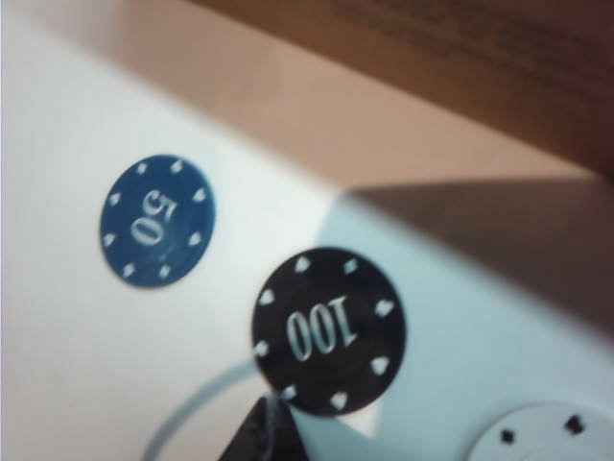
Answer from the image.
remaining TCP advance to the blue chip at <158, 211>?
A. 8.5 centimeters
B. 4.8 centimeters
B. 4.8 centimeters

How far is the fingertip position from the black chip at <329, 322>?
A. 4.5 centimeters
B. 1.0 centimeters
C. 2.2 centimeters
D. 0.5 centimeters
C. 2.2 centimeters

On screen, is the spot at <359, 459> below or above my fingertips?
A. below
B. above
A. below

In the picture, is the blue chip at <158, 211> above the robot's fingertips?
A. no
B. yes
B. yes

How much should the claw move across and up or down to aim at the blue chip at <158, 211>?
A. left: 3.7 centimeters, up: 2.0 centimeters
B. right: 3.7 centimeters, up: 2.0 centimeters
A. left: 3.7 centimeters, up: 2.0 centimeters

